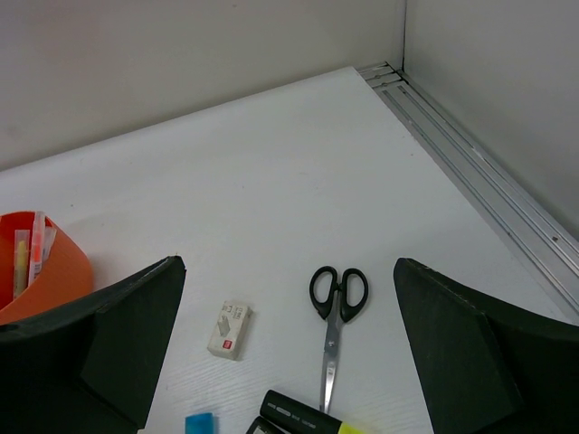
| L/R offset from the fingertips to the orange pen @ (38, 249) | 25.6 centimetres to the left |
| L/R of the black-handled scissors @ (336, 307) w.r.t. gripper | right |
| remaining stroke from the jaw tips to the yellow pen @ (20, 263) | 12.0 centimetres |
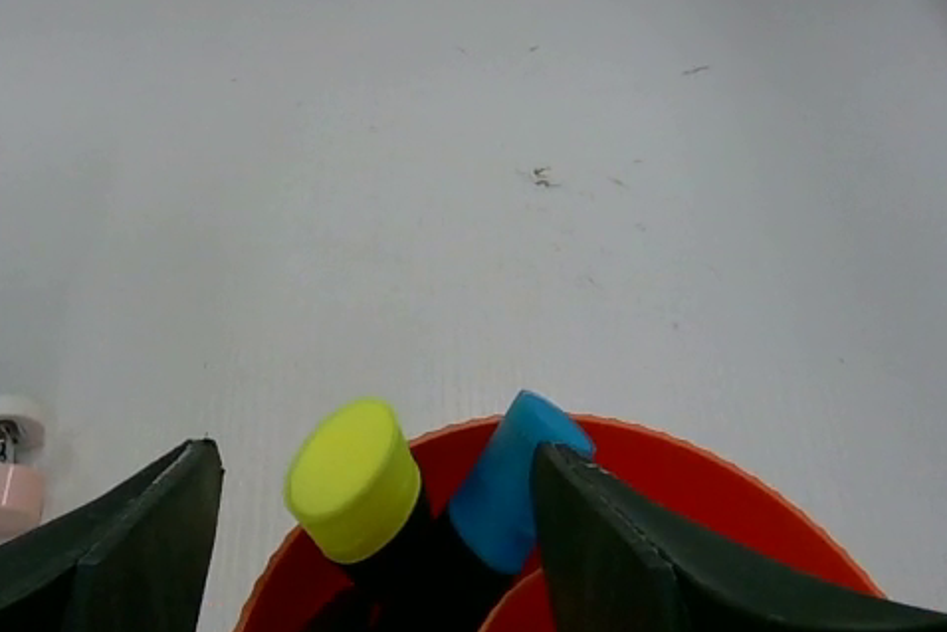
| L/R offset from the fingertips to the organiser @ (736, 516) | 8.9 centimetres to the right |
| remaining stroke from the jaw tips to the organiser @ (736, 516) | 1.2 centimetres |
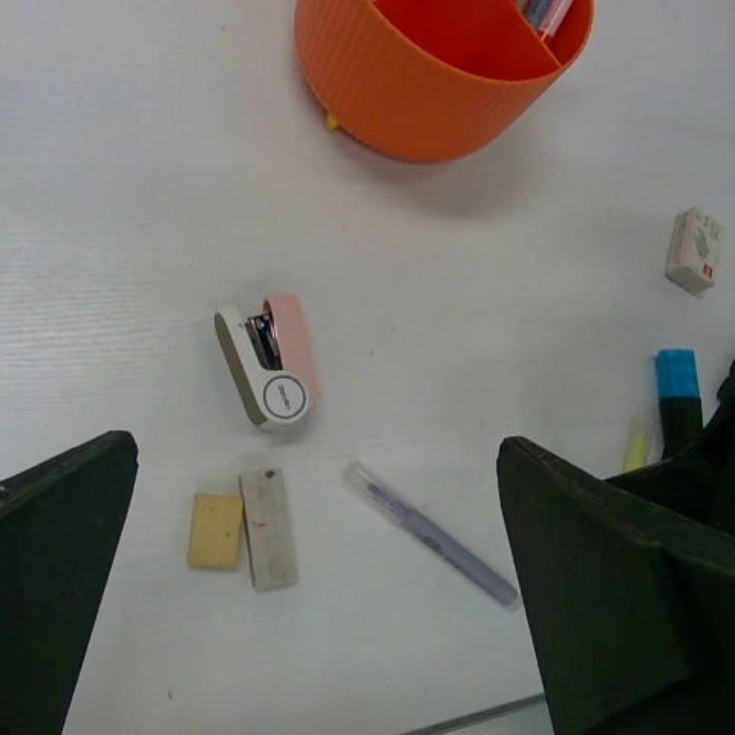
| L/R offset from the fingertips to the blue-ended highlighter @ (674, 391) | 22.2 centimetres to the right |
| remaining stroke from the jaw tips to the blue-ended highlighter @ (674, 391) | 15.4 centimetres |
